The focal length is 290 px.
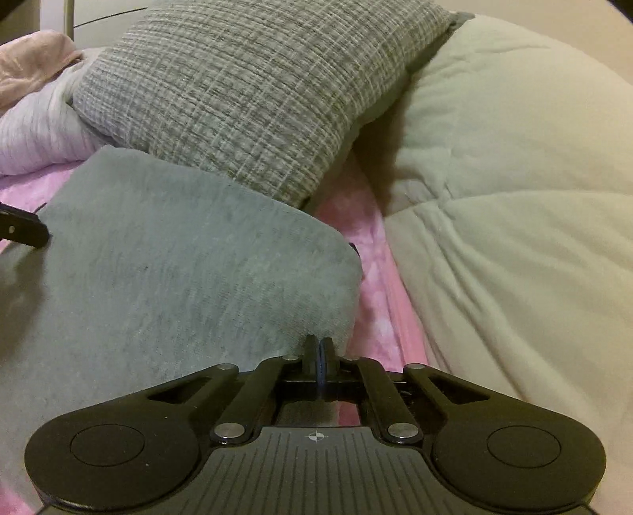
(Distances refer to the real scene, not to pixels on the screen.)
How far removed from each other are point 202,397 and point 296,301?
0.338ft

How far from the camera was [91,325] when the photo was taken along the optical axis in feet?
0.47

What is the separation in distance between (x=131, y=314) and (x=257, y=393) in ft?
0.41

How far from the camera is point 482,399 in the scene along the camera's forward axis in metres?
0.07

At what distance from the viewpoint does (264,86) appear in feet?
0.64

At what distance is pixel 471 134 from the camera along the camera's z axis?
6.20 inches

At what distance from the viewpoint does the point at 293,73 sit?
19.7cm

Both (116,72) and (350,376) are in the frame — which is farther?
(116,72)

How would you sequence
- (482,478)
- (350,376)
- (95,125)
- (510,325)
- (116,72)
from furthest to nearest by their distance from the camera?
(95,125)
(116,72)
(510,325)
(350,376)
(482,478)

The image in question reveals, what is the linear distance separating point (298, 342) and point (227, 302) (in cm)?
4.6

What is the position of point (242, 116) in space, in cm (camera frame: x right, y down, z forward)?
(-5.3, -12.0, 20.1)

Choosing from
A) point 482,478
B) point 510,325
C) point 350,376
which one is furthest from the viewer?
point 510,325

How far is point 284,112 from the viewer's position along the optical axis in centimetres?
20.4

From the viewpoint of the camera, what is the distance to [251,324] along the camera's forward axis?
0.16 meters

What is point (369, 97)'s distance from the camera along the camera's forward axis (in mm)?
235

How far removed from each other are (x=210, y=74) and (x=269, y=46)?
55 millimetres

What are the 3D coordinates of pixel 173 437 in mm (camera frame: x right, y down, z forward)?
(-29, 35, 50)

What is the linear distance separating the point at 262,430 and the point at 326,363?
0.05 metres

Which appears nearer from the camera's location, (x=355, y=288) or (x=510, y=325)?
(x=510, y=325)

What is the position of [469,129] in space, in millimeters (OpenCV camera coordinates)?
(107, -96, 161)

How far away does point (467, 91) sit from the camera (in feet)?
0.54

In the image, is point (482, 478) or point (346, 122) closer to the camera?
point (482, 478)

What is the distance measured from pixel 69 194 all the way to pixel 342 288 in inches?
10.58
